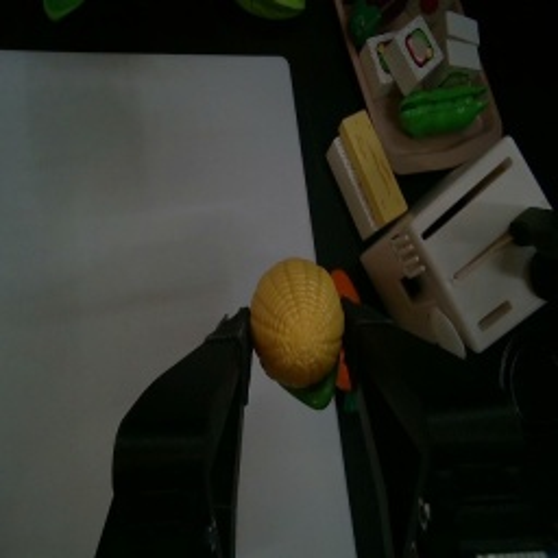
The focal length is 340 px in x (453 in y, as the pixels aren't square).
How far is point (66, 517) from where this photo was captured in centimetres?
20.0

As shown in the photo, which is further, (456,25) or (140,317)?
(456,25)

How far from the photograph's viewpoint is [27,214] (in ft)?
0.744

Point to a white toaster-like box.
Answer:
(469, 240)

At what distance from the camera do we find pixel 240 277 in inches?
9.96

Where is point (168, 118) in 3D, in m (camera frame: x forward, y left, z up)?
(0.265, 0.087, 0.092)

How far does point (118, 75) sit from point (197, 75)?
0.195ft

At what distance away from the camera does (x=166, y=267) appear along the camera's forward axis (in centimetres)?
24.2

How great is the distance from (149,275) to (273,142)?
0.417ft

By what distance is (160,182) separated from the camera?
0.253m

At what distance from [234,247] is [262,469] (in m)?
0.119

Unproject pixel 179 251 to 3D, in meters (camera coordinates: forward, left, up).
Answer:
(0.246, 0.073, 0.014)

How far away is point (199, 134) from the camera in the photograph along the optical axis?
26.9cm

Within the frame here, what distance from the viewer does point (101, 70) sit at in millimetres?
258

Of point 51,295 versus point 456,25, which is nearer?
point 51,295

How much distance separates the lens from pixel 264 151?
0.280 metres

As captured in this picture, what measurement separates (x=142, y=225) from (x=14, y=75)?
12.2 centimetres

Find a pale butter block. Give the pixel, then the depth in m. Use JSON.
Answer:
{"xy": [371, 175], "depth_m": 0.273}

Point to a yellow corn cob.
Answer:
(299, 323)
